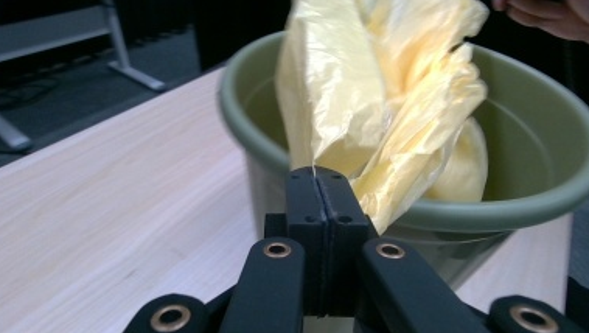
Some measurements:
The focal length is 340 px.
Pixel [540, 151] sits 21.9 cm from the camera.
